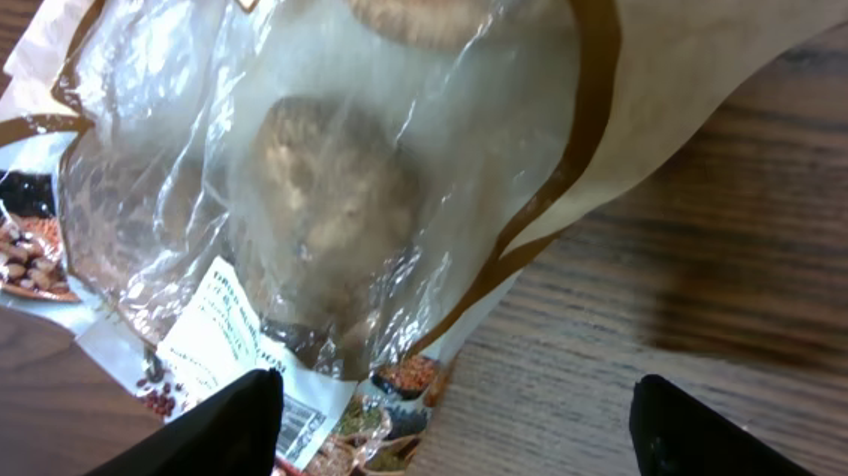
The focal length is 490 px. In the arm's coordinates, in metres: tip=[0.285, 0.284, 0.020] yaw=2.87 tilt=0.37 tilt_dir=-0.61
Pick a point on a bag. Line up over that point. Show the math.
Bag: at (309, 132)
Spot straight below the gripper: (499, 326)
Error right in the picture ~ -0.035 m
Error up in the picture ~ 0.048 m
Picture right, in the arm's axes = (cos(yaw), sin(yaw)) = (cos(2.87), sin(2.87)) = (-0.963, 0.268)
Picture up, in the arm's axes = (-sin(yaw), cos(yaw)) = (-0.268, -0.963)
Move = error right * picture right + error up * picture up = -0.035 * (-0.963, 0.268) + 0.048 * (-0.268, -0.963) = (0.021, -0.056) m
Goal = tip + move = (0.285, 0.284) + (0.021, -0.056) = (0.306, 0.228) m
Distance to move = sqrt(0.021**2 + (-0.056)**2) = 0.060 m
Lined up already (within 0.02 m)? 0.060 >= 0.02, so no
